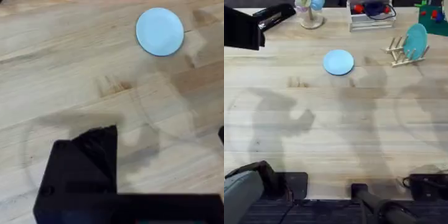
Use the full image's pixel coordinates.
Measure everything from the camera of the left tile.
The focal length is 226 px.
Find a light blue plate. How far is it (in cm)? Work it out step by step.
Pixel: (160, 31)
Opposite edges: (136, 32), (184, 32)
Size in the image = 184 − 136 = 48 px
Actual size ≈ 11.7 cm
Depth = focal length × actual size ÷ size in the image = 226 × 11.7 ÷ 48 = 55.1 cm
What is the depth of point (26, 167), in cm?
46.9
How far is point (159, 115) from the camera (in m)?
0.520
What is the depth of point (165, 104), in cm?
52.4
